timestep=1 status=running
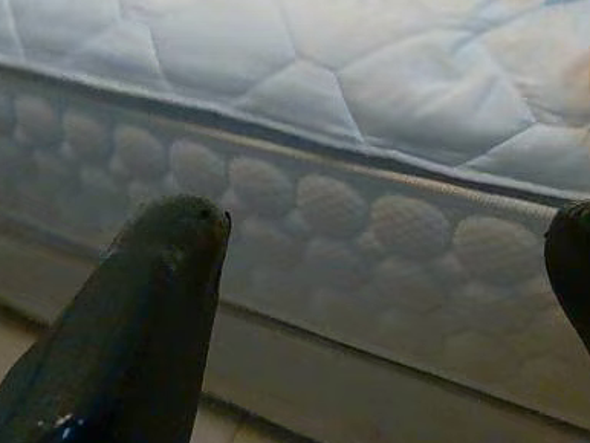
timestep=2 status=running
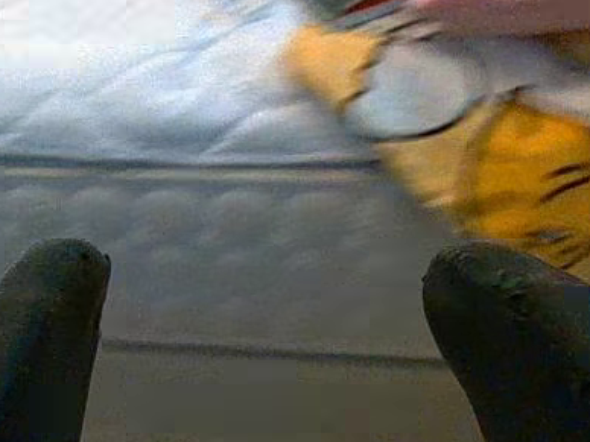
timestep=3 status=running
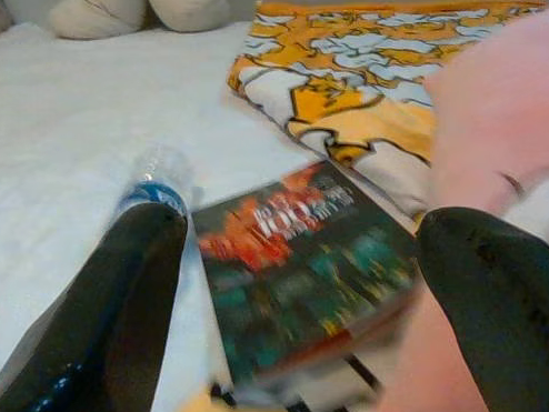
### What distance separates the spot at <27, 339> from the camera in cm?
roughly 6.3 cm

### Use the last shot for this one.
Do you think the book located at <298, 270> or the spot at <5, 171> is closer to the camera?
the book located at <298, 270>

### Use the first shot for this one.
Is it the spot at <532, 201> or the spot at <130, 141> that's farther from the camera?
the spot at <130, 141>

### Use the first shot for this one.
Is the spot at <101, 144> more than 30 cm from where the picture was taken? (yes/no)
yes

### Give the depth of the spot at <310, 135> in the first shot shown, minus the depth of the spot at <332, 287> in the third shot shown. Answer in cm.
16.1 cm

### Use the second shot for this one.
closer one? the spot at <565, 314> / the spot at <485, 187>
the spot at <565, 314>

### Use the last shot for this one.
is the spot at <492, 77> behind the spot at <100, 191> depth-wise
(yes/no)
no

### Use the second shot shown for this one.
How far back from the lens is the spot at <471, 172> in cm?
roughly 43.8 cm

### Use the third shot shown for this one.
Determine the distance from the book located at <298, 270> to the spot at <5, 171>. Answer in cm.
roughly 40.6 cm

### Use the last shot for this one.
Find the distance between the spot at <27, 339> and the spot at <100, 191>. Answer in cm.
roughly 44.4 cm

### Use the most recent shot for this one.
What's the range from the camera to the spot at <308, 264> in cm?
roughly 31.7 cm

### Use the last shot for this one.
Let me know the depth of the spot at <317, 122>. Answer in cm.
roughly 52.3 cm

